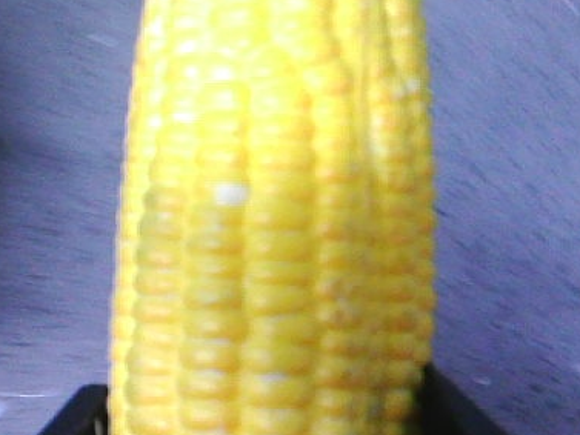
farther item, pixel (88,223) vs pixel (313,156):
Pixel (88,223)
pixel (517,237) distance from lens:
32.3 centimeters
camera-to-pixel (286,49) distance:
9.9 centimeters
pixel (474,73)/pixel (353,298) farther from lens:
Pixel (474,73)
camera-to-pixel (306,69) distance:
9.9 centimeters
est. distance pixel (88,223) to pixel (286,49):
23.4 centimeters
point-to-point distance pixel (517,237)–pixel (306,69):
24.3 centimeters
distance between pixel (474,73) and pixel (353,298):
26.7 centimeters
